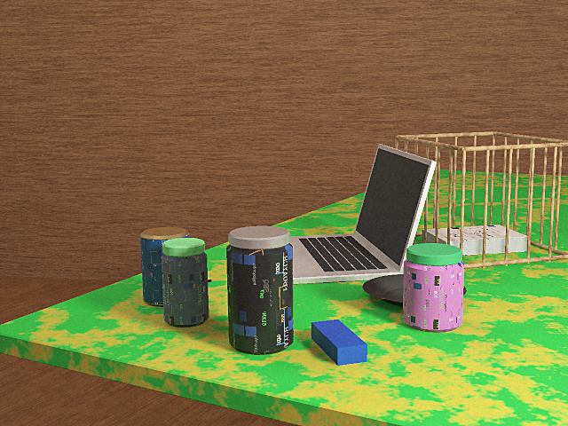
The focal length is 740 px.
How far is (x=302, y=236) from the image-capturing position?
1.54 metres

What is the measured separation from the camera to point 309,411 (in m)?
0.79

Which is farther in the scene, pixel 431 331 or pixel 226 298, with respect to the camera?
pixel 226 298

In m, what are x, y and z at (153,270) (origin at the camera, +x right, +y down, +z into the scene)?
(-0.195, 0.086, 1.107)

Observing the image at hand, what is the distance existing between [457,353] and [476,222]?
85.0 centimetres

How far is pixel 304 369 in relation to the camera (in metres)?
0.87

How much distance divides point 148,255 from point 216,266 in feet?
0.85

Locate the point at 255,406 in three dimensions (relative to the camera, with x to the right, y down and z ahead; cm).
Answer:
(-3.2, 21.4, 82.1)

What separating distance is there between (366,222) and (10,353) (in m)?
0.74

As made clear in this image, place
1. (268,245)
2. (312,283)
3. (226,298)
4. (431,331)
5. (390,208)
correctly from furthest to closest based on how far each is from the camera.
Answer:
(390,208)
(312,283)
(226,298)
(431,331)
(268,245)

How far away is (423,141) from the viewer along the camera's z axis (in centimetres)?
140.3

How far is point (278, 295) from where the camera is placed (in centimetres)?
90.9

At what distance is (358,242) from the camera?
4.824ft

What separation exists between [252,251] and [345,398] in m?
0.21

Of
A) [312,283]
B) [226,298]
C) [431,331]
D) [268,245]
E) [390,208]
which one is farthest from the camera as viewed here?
[390,208]

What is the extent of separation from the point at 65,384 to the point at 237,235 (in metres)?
1.92

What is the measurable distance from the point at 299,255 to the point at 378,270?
17.6 cm

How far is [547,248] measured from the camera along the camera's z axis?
143.1cm

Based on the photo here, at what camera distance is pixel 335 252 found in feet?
4.57

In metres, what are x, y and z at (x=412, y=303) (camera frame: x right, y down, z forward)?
(0.173, 0.121, 0.996)

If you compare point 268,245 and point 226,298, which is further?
point 226,298

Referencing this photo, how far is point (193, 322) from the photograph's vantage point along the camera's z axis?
102.1cm
